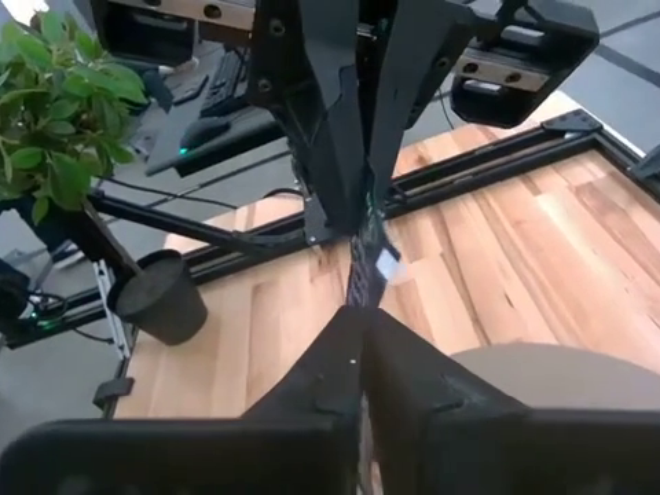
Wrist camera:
- Nearer to camera: the surface at column 54, row 140, or the surface at column 612, row 24?
- That would be the surface at column 54, row 140.
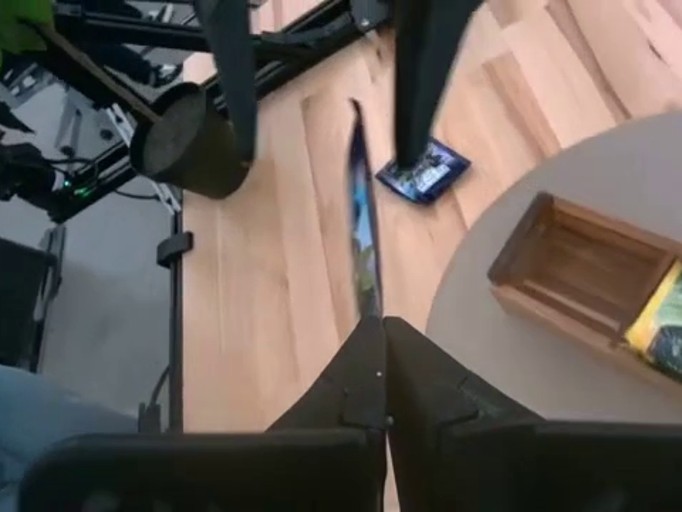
- Nearer to camera: the surface at column 108, row 346, or the surface at column 90, row 134?
- That would be the surface at column 108, row 346.
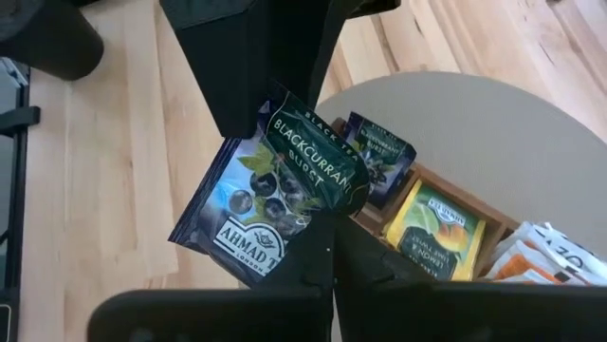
- Nearer to camera: the surface at column 415, row 269, or the surface at column 289, row 226?
- That would be the surface at column 415, row 269.
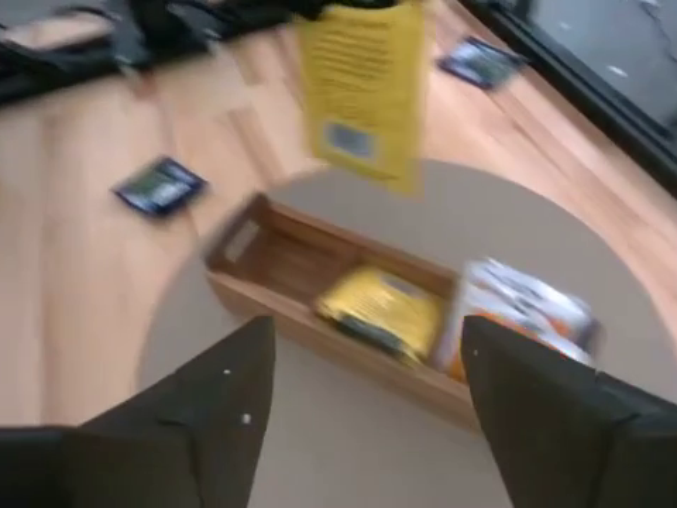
- Nearer to camera: the surface at column 250, row 31, or the surface at column 546, row 472?
- That would be the surface at column 546, row 472.
